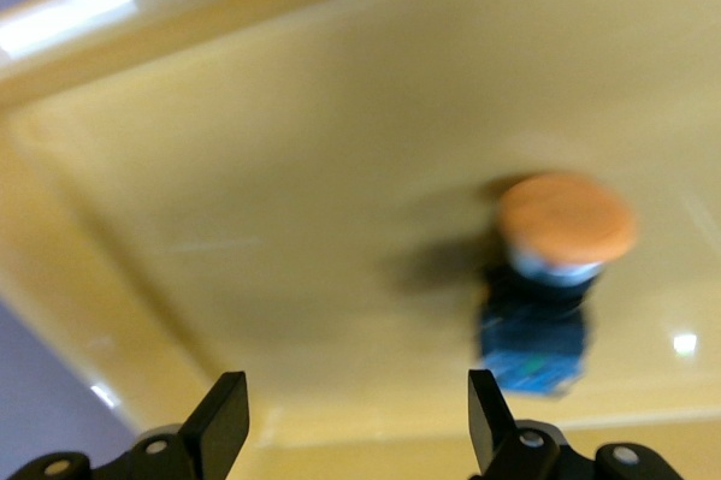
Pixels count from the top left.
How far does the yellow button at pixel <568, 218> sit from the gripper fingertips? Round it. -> 0.09 m
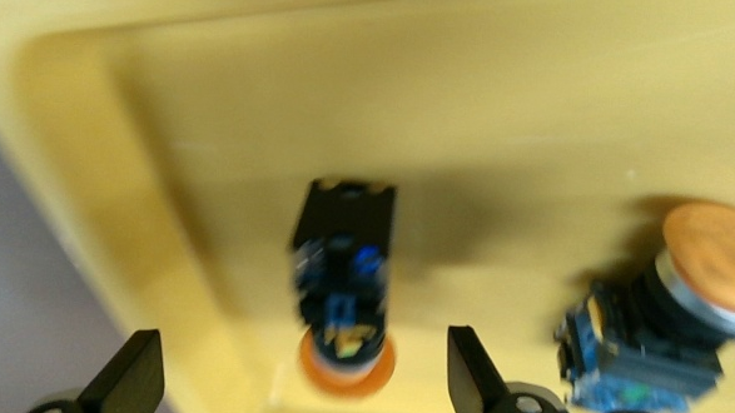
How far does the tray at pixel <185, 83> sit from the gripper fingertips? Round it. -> 0.09 m
